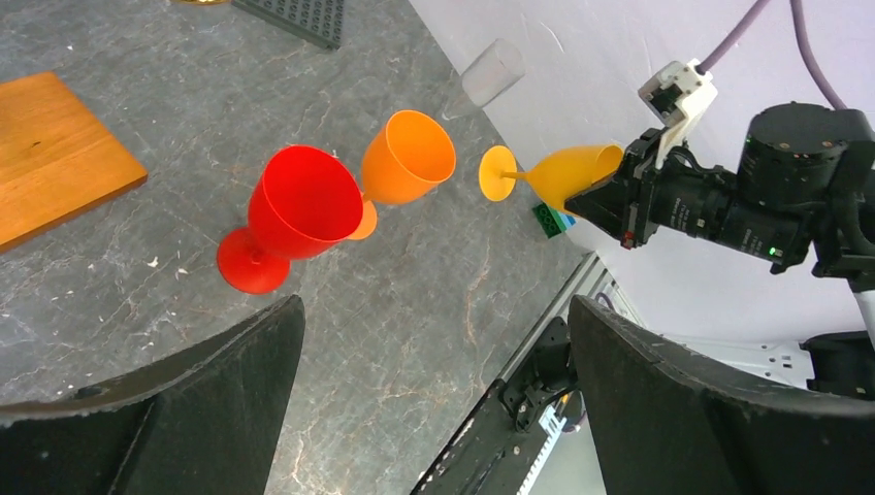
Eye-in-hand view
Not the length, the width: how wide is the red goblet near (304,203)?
69 mm.
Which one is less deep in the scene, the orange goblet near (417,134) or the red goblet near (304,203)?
The red goblet.
